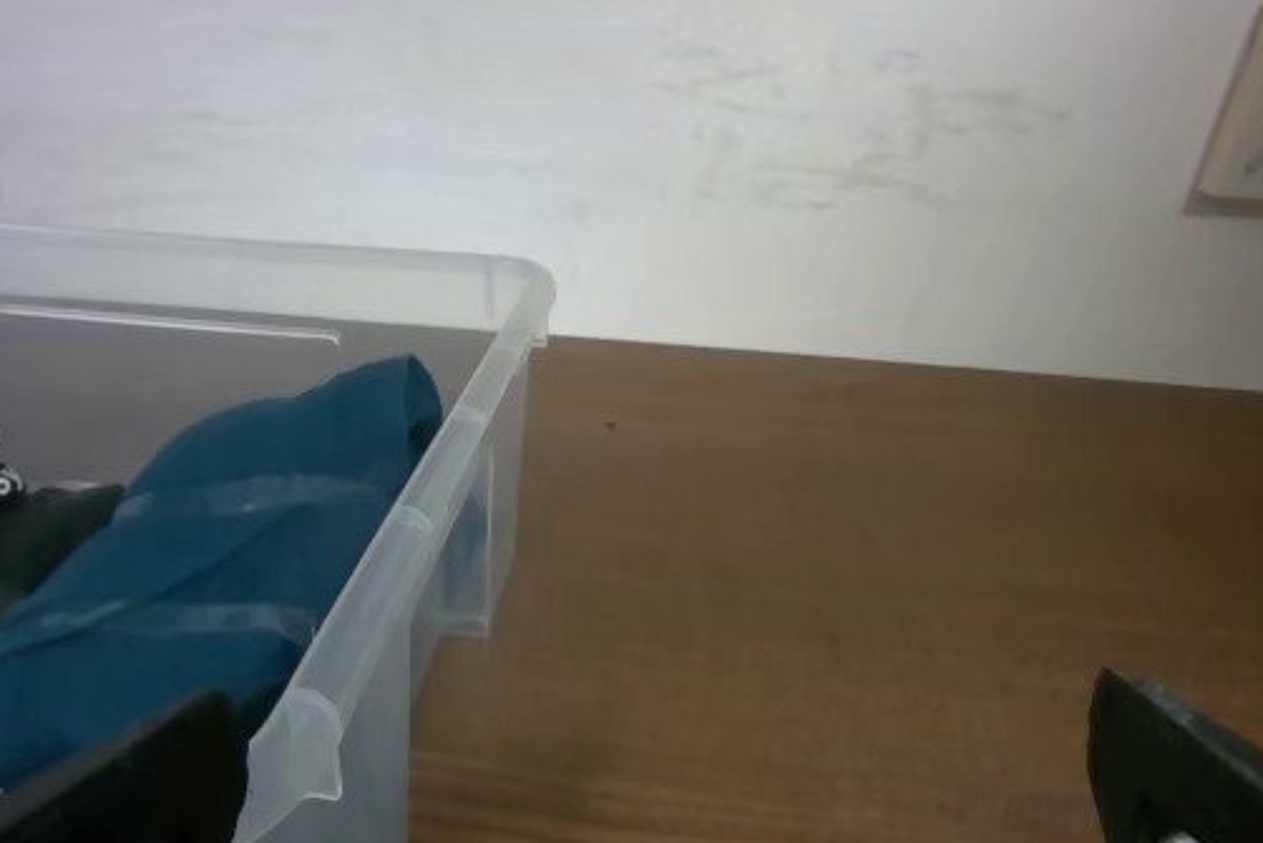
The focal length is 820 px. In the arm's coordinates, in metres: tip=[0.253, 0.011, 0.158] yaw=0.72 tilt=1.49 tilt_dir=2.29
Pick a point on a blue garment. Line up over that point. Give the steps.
Blue garment: at (177, 610)
Where the gripper would land: below the image
Error right in the image ≈ -0.137 m
Error up in the image ≈ 0.124 m
Image right, in the arm's axes = (cos(yaw), sin(yaw)) = (cos(0.72), sin(0.72)) = (0.752, 0.659)
Image up, in the arm's axes = (-sin(yaw), cos(yaw)) = (-0.659, 0.752)
Move = error right × image right + error up × image up = -0.137 × (0.752, 0.659) + 0.124 × (-0.659, 0.752) = (-0.185, 0.003) m
Goal = tip + move = (0.253, 0.011) + (-0.185, 0.003) = (0.068, 0.014) m
Distance to move = √((-0.185)² + 0.003²) = 0.185 m
Lined up already (within 0.02 m)? 0.185 ≥ 0.02, so no
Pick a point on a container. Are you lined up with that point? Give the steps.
Container: at (71, 335)
Where the gripper would land: below the image
Error right in the image ≈ -0.260 m
Error up in the image ≈ 0.283 m
Image right, in the arm's axes = (cos(yaw), sin(yaw)) = (cos(0.72), sin(0.72)) = (0.752, 0.659)
Image up, in the arm's axes = (-sin(yaw), cos(yaw)) = (-0.659, 0.752)
Move = error right × image right + error up × image up = -0.260 × (0.752, 0.659) + 0.283 × (-0.659, 0.752) = (-0.382, 0.041) m
Goal = tip + move = (0.253, 0.011) + (-0.382, 0.041) = (-0.129, 0.052) m
Distance to move = √((-0.382)² + 0.041²) = 0.384 m
Lined up (within 0.02 m)? 0.384 ≥ 0.02, so no
